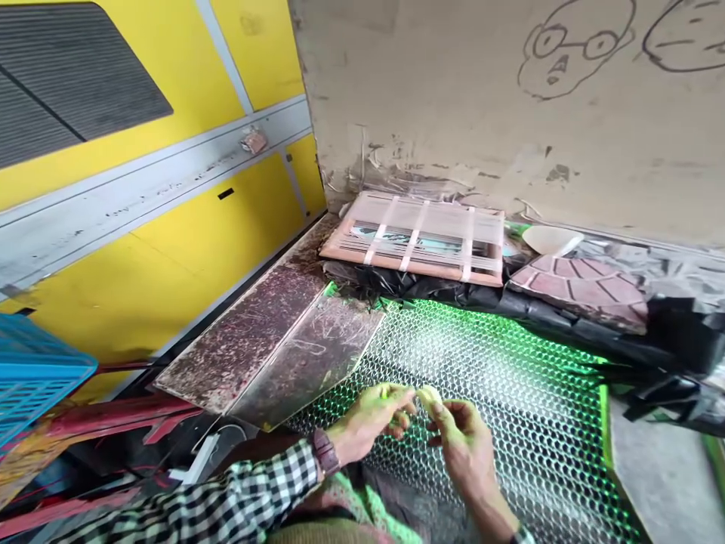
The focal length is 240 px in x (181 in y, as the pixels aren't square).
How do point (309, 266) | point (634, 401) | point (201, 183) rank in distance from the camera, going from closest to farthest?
point (634, 401) < point (309, 266) < point (201, 183)

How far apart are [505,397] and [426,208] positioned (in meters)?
0.49

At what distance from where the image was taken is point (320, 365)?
440 mm

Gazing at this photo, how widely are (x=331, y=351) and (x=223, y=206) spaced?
0.98m

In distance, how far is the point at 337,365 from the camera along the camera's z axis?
439mm

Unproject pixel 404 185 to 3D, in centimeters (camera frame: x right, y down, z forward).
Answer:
(8.9, -24.2, 51.1)

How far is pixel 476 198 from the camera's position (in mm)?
484

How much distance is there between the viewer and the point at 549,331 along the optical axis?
37.1 centimetres

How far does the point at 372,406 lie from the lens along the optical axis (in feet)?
1.03

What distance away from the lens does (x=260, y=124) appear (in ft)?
3.34

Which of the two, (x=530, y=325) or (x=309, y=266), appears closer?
(x=530, y=325)

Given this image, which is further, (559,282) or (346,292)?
(346,292)

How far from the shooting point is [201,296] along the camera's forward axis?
48.59 inches

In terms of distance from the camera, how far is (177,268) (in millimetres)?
1026

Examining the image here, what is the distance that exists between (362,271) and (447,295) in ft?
0.50

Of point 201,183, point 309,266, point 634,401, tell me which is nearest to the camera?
point 634,401

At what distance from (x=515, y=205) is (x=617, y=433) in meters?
0.53

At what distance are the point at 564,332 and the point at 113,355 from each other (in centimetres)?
145.1

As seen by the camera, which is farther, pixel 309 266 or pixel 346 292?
pixel 309 266

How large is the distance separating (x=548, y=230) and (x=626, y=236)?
0.15 meters

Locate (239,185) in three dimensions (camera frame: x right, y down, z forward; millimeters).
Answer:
(-531, -498, 1066)

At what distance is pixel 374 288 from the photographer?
436 millimetres

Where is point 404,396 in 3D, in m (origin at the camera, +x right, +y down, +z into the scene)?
(0.065, 0.250, 0.351)
